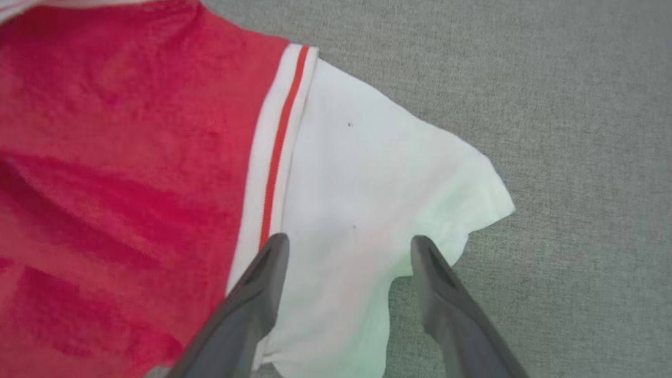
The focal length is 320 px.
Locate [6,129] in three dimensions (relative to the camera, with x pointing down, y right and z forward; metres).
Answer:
(-0.023, -0.126, 0.117)

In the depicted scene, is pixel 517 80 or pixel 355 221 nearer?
pixel 355 221

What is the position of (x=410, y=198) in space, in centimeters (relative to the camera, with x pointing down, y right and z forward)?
(0.4, 3.1, 13.0)

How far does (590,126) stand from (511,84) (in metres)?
0.047

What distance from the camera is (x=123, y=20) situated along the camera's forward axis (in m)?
0.131

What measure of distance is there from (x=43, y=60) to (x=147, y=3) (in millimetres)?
47

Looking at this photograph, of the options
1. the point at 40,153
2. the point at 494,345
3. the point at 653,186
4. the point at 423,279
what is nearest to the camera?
the point at 494,345

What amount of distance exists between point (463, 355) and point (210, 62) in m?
0.145

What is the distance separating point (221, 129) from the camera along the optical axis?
5.29 inches

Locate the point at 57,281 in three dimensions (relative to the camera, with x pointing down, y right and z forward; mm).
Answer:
(34, -103, 115)

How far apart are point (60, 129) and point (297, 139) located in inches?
3.69

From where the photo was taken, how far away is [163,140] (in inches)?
5.17

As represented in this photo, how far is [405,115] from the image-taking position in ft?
0.483

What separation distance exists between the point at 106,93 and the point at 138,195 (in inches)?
1.84

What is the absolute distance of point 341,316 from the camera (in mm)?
119

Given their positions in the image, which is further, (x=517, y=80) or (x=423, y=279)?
(x=517, y=80)

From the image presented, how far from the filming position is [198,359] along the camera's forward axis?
6.4 centimetres

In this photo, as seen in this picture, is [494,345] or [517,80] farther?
[517,80]

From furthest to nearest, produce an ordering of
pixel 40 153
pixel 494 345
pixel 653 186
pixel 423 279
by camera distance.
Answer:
pixel 653 186
pixel 40 153
pixel 423 279
pixel 494 345

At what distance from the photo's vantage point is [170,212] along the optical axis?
125mm

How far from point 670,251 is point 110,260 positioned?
0.832 feet

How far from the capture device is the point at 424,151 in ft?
0.443

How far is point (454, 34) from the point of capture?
6.70 inches
